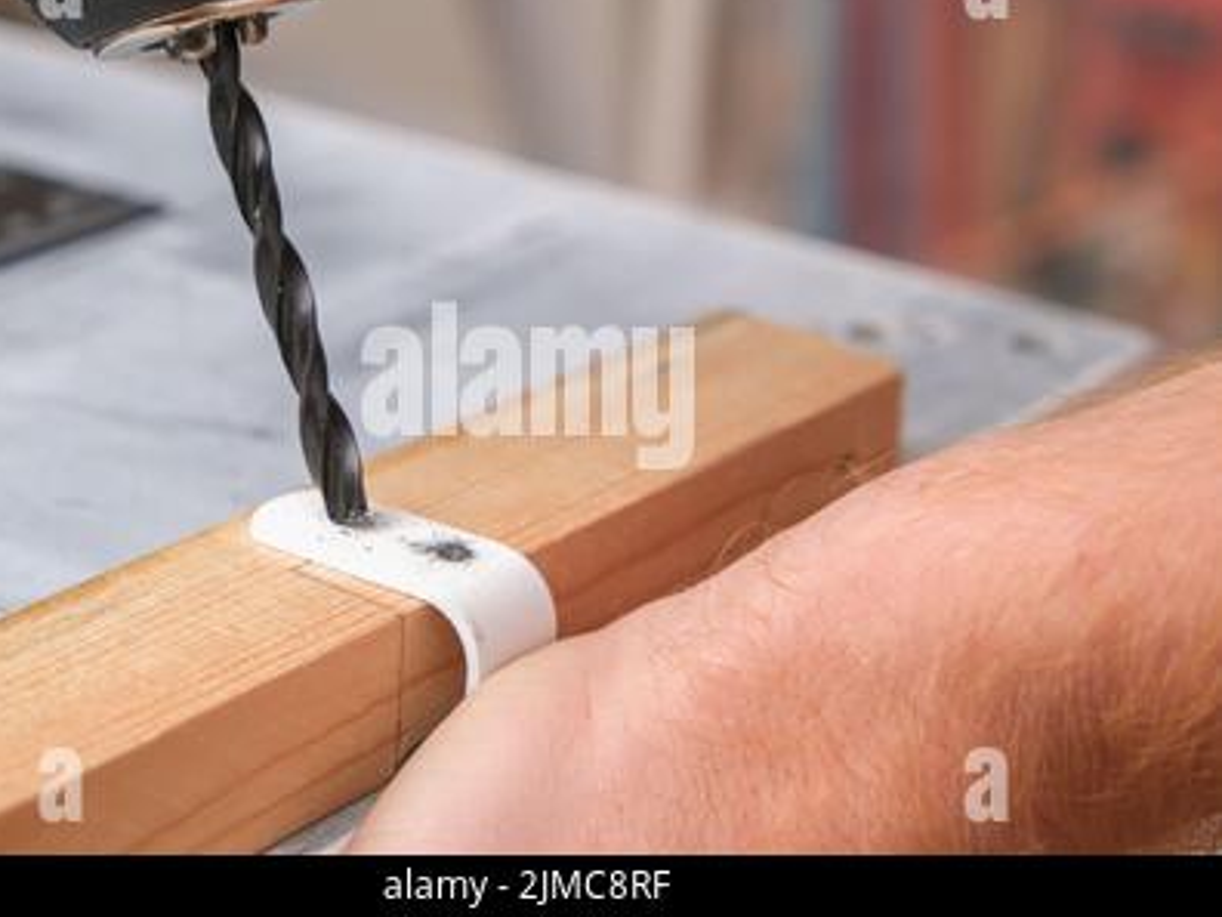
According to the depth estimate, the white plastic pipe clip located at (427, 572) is 53.1 centimetres from the camera.
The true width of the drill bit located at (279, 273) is 0.7 centimetres.
